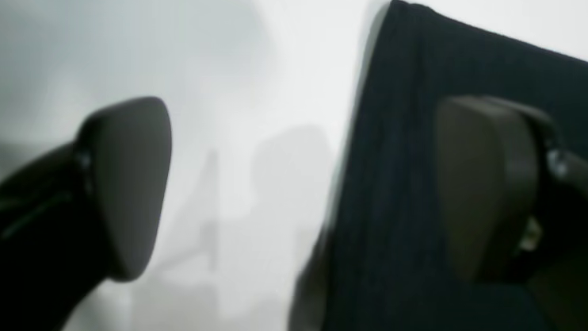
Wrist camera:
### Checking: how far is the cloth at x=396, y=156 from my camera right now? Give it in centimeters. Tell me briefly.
Maybe 18.0 cm.

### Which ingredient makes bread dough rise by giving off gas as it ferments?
Yeast

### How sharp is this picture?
It is rather blurry, with soft edges throughout.

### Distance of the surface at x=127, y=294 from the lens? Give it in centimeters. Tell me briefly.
18.1 cm.

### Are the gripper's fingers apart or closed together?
Apart

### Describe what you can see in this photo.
A dark piece of fabric lies on a pale surface, with a dark gripper finger on each side of the view and soft shadows on the surface.

